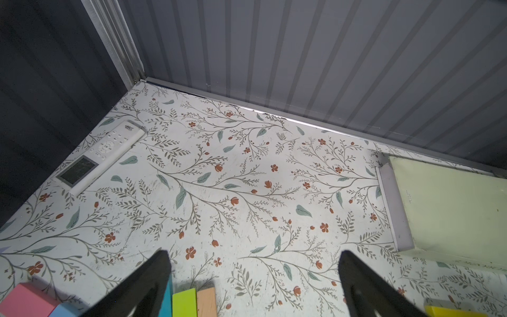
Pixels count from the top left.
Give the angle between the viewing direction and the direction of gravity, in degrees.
34 degrees
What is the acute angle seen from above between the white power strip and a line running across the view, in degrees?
63 degrees
